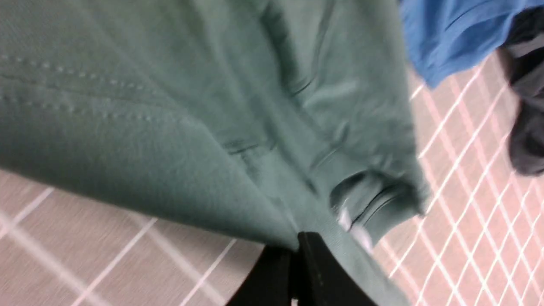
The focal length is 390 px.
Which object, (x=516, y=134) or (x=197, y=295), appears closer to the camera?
(x=197, y=295)

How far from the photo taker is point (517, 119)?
47.7cm

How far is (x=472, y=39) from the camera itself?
389 mm

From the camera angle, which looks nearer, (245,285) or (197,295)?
(245,285)

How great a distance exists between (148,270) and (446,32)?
336 millimetres

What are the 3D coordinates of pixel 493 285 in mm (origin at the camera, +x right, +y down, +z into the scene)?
(247, 148, 431)

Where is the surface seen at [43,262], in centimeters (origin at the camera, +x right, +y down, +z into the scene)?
(-11.2, 5.4, 19.3)

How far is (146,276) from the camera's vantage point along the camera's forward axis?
220mm

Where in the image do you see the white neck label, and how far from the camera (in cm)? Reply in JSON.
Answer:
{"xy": [344, 219], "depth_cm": 29.8}

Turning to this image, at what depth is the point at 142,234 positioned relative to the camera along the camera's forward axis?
220 mm

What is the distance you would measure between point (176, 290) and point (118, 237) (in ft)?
0.155

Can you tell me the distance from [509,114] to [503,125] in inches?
0.77

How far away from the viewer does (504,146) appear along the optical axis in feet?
1.496

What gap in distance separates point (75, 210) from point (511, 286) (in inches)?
18.83

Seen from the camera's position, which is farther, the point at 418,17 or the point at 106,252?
the point at 418,17

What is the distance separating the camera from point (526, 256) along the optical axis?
0.479 m

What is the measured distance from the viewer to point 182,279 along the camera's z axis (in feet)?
0.760

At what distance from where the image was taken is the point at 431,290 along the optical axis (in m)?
0.367
